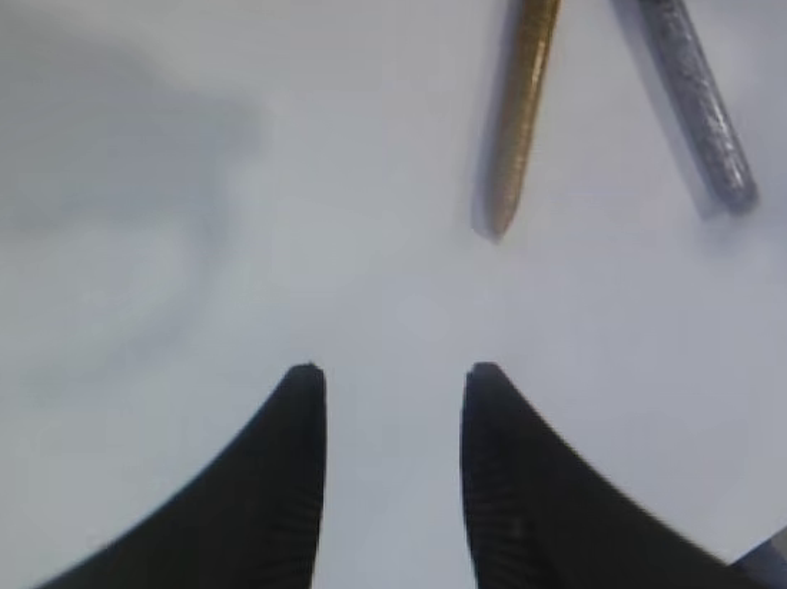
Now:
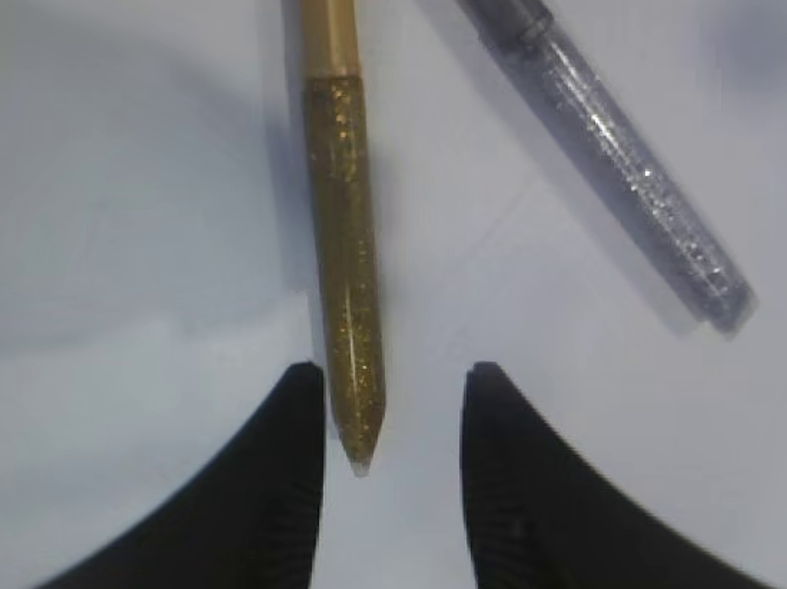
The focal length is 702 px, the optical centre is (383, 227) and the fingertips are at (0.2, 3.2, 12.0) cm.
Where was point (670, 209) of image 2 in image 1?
[716, 115]
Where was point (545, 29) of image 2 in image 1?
out of view
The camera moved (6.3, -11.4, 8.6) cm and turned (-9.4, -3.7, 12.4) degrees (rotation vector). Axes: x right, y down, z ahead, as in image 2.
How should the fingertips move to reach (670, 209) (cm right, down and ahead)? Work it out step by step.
Match in image 1: (716, 115)
Lens distortion: small
Without the rotation = (716, 115) rotated by (9.4, 3.7, -12.4) degrees = (744, -94)
Parallax in y = -94 - 209 = -303 px
Pixels from centre = -94 - 227 = -321 px
Depth = (focal length * move down - pixels from centre * move ahead) / parallax = (702 * (-11.4) - (-321) * 8.6) / (-303) = (-8002.8 - (-2760.6)) / (-303) = -5242.2 / (-303) = 17.3 cm
Right of the camera = (x - centre x) * depth / focal length = (670 - 383) * 17.3 / 702 = 7.1 cm
Down from the camera = (y - centre y) * depth / focal length = (209 - 227) * 17.3 / 702 = -0.4 cm
From the fingertips = (right, down, depth) - fingertips = (7.1, -0.4, 17.3) - (0.2, 3.2, 12.0) = (6.9, -3.6, 5.3) cm
Is that point where the fingertips would close? no
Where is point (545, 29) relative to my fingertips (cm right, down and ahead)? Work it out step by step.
Match in image 1: out of view, so can't triangulate
Depth ~ 16.0 cm
Right of the camera = (x - centre x) * depth / focal length = (545 - 383) * 16.0 / 702 = 3.7 cm
Down from the camera = (y - centre y) * depth / focal length = (29 - 227) * 16.0 / 702 = -4.5 cm
From the fingertips = (right, down, depth) - fingertips = (3.7, -4.5, 16.0) - (0.2, 3.2, 12.0) = (3.5, -7.7, 4.0) cm
Is that point where the fingertips would close? no
